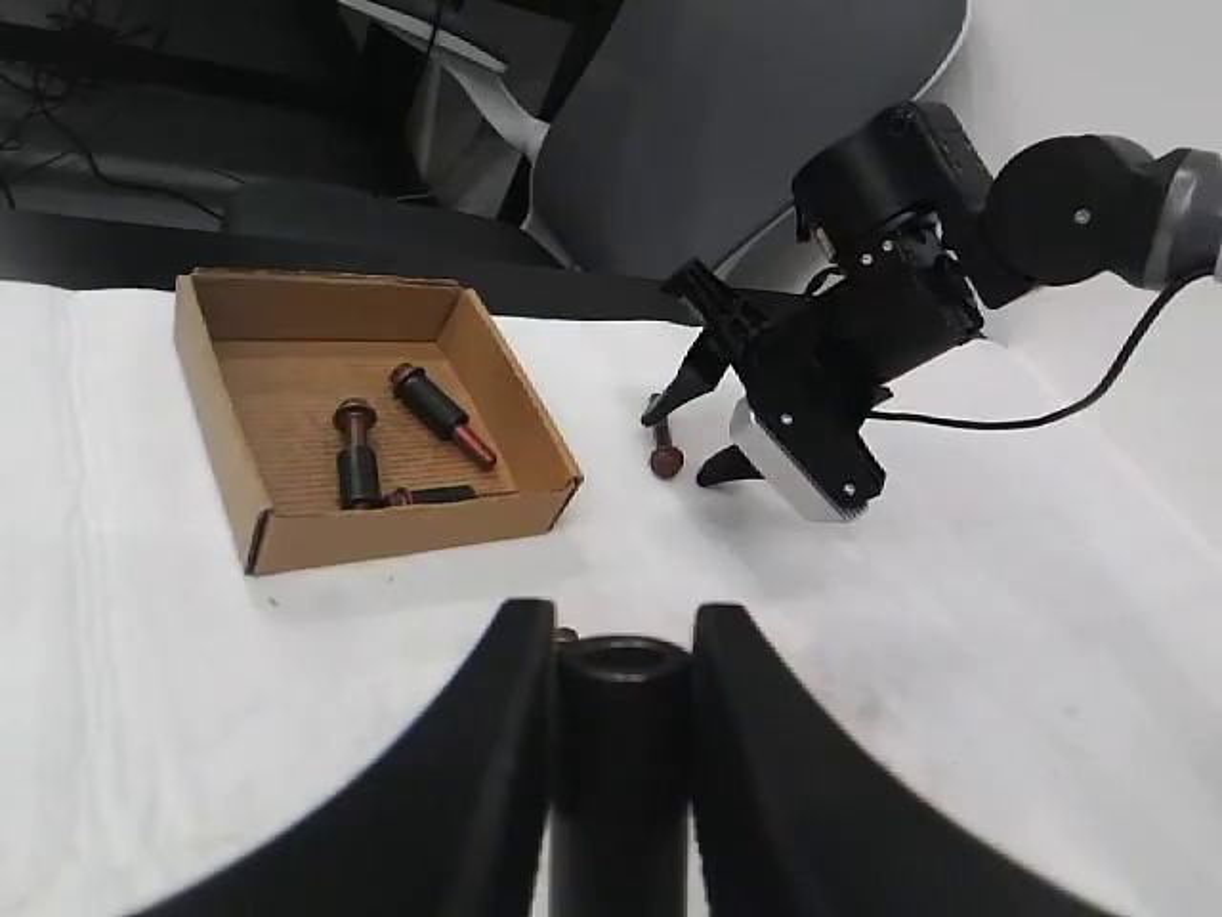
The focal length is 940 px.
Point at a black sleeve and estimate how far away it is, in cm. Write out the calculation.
Location: (621, 784)
Endpoints: (557, 774), (690, 780)
Size in pixels = sqrt((690 - 557)^2 + (780 - 774)^2) = 133 px
Physical size ≈ 1.5 cm
Depth = focal length * physical size / size in pixels = 940 * 1.5 / 133 = 10.6 cm
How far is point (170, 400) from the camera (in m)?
0.440
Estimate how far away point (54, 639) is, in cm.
33.8
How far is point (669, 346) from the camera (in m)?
0.661
